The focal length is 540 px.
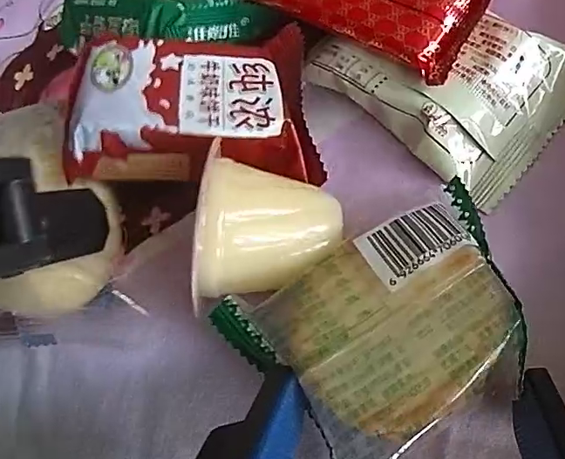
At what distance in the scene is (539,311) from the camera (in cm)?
12.6

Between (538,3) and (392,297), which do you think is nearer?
(392,297)

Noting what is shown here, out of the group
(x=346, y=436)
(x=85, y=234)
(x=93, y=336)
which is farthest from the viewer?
(x=93, y=336)

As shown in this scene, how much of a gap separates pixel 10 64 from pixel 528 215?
0.261 meters

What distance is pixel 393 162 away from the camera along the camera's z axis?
0.528 ft

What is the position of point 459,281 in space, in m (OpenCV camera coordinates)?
(0.040, 0.012, 0.116)

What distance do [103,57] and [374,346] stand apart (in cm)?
11.0

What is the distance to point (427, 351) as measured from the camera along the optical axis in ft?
0.363

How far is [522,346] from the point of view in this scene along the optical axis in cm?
11.4

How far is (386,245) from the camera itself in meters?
0.125

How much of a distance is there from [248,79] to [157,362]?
9.0 cm

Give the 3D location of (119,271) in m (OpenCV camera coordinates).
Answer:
(-0.055, 0.014, 0.174)

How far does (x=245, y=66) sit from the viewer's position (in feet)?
0.542

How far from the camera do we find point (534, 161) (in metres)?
0.145

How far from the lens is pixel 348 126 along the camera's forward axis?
0.172m

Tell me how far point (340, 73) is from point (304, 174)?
0.038 metres

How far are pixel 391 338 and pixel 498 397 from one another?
0.035m

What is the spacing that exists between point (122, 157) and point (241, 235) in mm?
46

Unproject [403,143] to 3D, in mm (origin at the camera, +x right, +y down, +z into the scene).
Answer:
(37, -27, 163)

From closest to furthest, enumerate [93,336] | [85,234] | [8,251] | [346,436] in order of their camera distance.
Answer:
[8,251] → [346,436] → [85,234] → [93,336]

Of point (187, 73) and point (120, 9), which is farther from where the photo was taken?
point (120, 9)

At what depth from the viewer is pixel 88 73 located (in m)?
0.145

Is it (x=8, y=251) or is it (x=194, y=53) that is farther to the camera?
(x=194, y=53)
